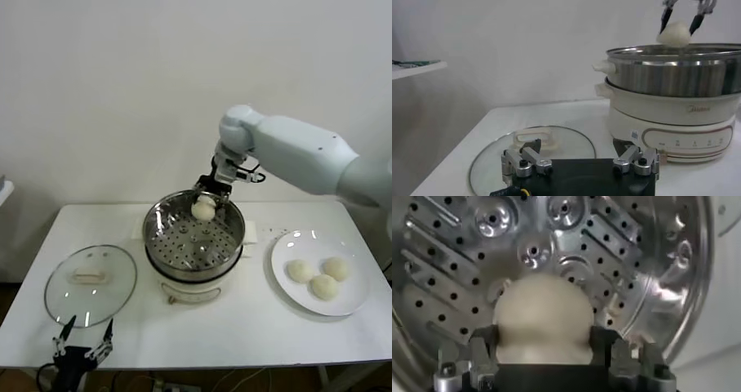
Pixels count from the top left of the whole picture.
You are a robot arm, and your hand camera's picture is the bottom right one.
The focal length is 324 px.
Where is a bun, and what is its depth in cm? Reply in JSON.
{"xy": [542, 319], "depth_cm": 22.5}
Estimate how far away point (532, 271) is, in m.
0.32
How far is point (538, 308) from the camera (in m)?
0.23
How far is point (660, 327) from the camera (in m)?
0.31
